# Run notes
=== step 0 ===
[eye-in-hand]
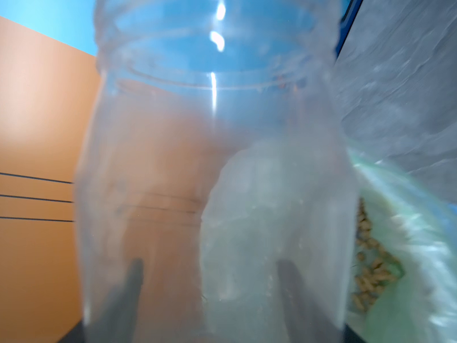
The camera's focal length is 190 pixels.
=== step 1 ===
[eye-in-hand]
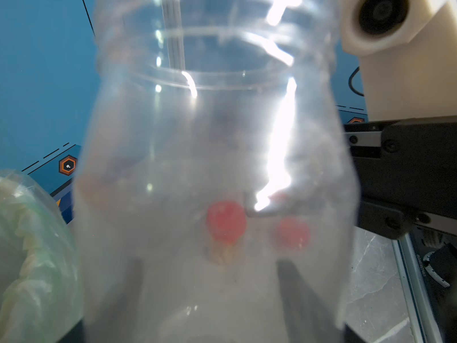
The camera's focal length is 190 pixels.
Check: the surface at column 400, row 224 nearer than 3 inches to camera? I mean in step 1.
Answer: no
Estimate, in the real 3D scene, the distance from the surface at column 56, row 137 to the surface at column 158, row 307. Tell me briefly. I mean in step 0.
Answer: About 11.3 inches apart.
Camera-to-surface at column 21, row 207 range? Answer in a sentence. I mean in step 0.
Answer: That's 11.5 inches.
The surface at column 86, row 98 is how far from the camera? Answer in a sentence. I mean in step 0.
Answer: Its depth is about 11.3 inches.
